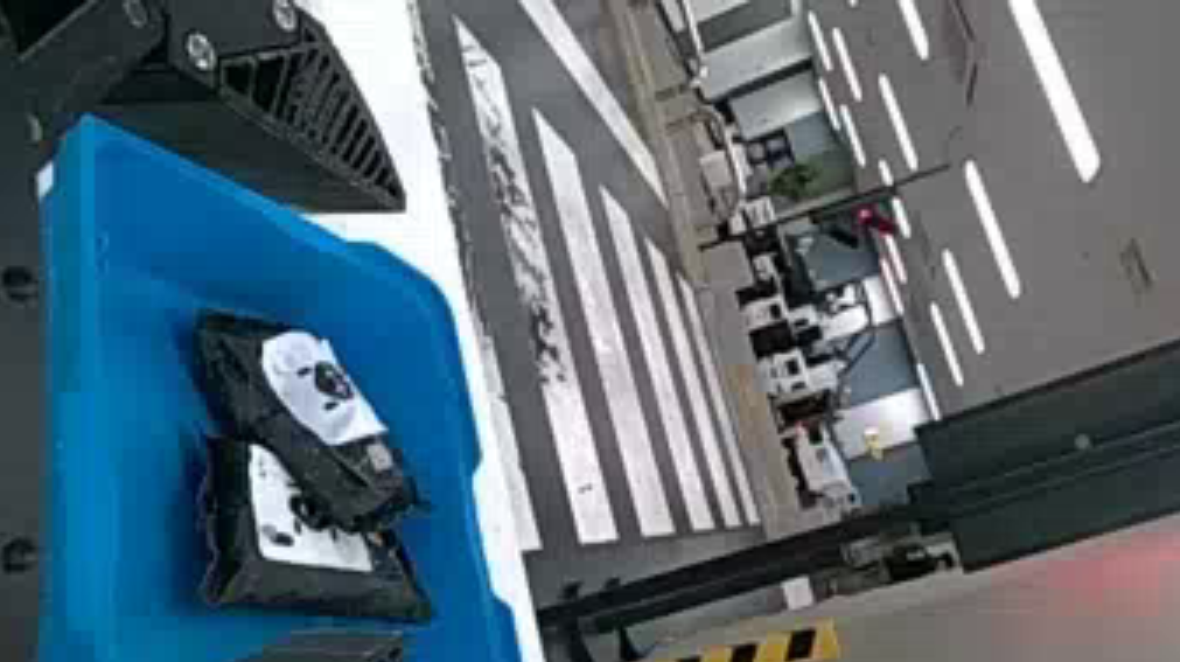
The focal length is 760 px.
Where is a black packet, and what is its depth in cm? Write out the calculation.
Location: (288, 404)
Opposite edges: (229, 317), (376, 531)
Size in the image = sqrt((376 - 229)**2 + (531 - 317)**2) = 260 px
True size ~ 12.6 cm
Distance from the camera = focal length * true size / size in the image = 760 * 12.6 / 260 = 36.8 cm
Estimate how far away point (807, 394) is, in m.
9.86
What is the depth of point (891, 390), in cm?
1036.1
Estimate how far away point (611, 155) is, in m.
5.40
